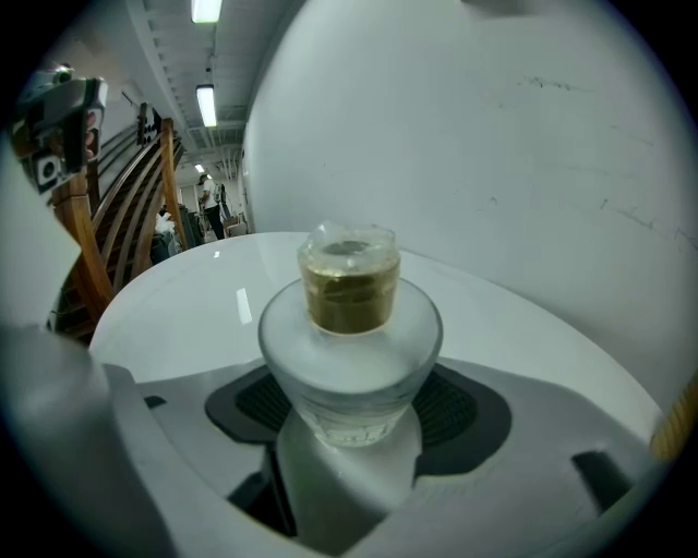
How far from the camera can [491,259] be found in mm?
215

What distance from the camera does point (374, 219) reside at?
403 mm

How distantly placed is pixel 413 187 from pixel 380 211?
0.106 m

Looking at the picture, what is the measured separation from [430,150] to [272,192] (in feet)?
4.242

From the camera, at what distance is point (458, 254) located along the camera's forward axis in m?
0.260

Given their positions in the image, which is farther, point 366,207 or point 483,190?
point 366,207

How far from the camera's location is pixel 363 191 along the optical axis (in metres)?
0.406

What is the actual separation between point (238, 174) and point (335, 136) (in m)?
4.296

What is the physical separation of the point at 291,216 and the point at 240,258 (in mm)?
671

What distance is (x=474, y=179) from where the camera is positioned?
0.653 ft

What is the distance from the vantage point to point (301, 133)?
0.585m

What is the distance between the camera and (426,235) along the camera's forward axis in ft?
0.992

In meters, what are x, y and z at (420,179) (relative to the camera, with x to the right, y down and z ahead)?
(0.136, -0.182, 0.275)

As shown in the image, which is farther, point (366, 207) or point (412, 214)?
point (366, 207)

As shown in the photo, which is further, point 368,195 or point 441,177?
point 368,195

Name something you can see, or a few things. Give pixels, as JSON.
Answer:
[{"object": "small container", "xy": [351, 327]}]

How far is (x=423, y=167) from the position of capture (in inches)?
10.26

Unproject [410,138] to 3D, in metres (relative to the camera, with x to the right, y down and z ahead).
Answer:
(0.120, -0.266, 0.257)
